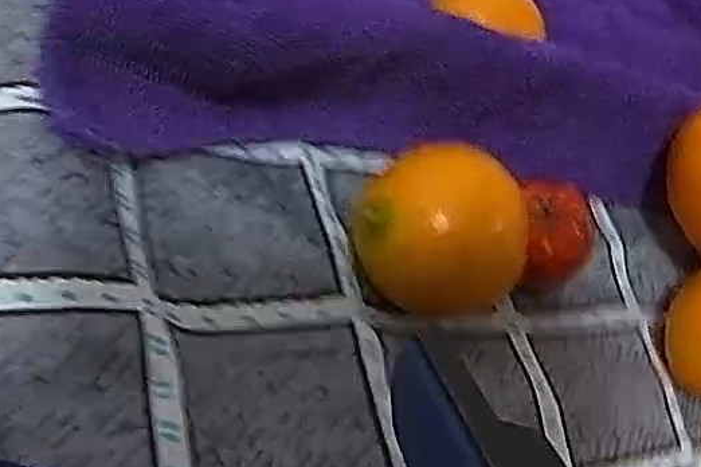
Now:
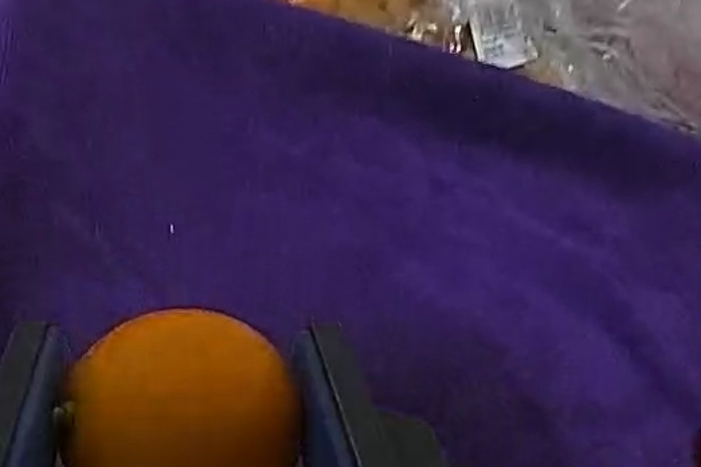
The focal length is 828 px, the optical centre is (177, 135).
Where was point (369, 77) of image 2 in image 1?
out of view
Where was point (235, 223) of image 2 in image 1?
out of view
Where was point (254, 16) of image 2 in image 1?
out of view
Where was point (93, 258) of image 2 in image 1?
out of view
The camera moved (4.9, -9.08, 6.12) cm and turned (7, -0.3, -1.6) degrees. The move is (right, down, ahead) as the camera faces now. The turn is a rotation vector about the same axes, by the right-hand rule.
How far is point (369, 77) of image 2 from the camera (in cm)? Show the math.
Same point in image 1: out of view, so can't triangulate
Depth ≈ 26.1 cm
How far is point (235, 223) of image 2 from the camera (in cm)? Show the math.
Same point in image 1: out of view, so can't triangulate
Depth ≈ 22.2 cm
